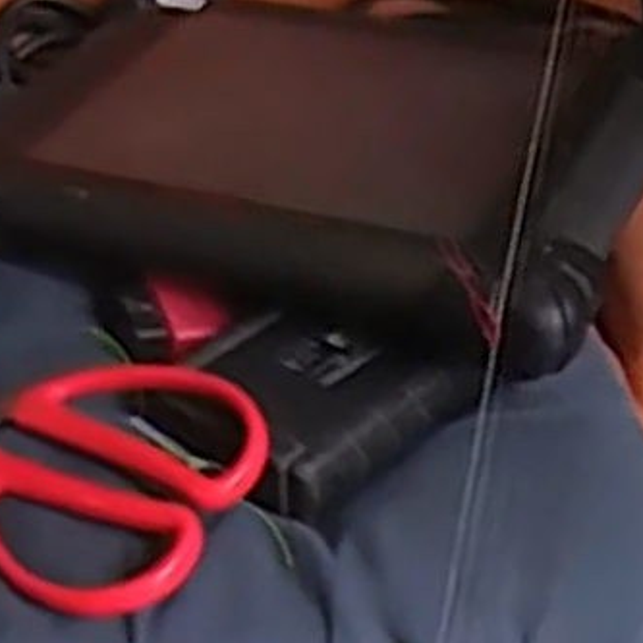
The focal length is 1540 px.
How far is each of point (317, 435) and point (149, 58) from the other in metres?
0.244

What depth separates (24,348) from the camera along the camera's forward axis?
0.626 meters

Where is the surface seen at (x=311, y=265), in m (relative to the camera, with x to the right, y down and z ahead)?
(-0.004, -0.022, 0.626)

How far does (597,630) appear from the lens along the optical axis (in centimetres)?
50.8

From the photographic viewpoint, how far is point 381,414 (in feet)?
1.831

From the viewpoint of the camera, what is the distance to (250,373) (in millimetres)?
575

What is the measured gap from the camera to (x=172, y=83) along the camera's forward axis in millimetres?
704

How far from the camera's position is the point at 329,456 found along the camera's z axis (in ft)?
1.773

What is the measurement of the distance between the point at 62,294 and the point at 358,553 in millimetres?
188

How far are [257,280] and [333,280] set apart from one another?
31 millimetres

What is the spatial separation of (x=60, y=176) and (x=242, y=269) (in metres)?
0.083

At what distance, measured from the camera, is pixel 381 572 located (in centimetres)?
51.4

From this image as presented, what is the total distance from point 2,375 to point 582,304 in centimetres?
23.3

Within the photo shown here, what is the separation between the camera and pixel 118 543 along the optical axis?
51.8 centimetres

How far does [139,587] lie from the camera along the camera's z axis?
0.491m

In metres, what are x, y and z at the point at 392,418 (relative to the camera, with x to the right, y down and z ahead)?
(0.026, 0.035, 0.559)

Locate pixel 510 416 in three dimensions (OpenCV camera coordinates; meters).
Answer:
(0.069, 0.035, 0.561)
